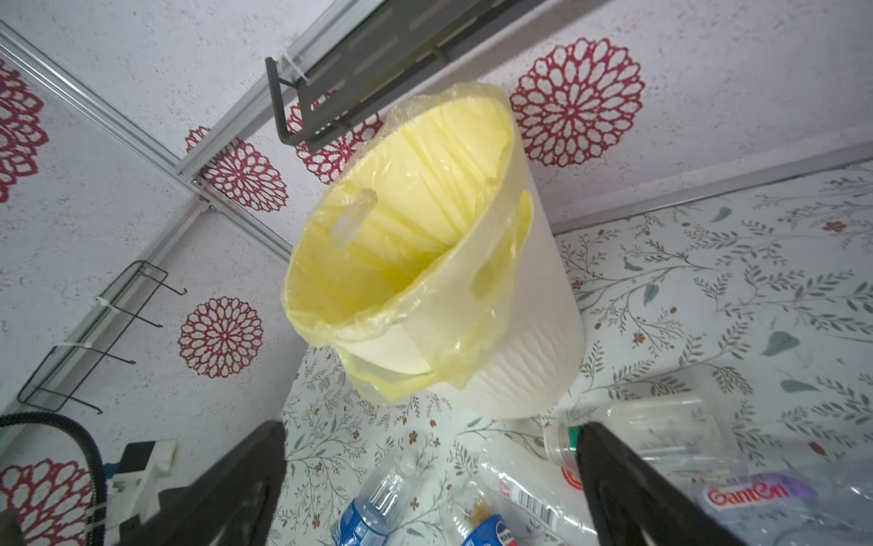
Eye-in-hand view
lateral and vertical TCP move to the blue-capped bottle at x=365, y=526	left by 84 mm, then down by 359 mm
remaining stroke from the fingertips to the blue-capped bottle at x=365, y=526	144 mm
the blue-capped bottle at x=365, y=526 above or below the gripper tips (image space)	below
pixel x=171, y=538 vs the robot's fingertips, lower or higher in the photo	lower
